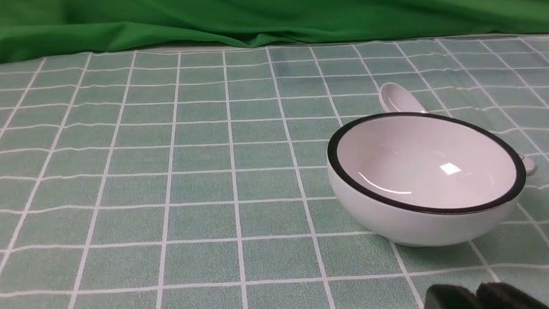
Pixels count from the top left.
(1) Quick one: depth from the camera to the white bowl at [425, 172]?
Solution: Around 14.3 in
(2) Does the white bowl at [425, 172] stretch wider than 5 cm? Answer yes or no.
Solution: Yes
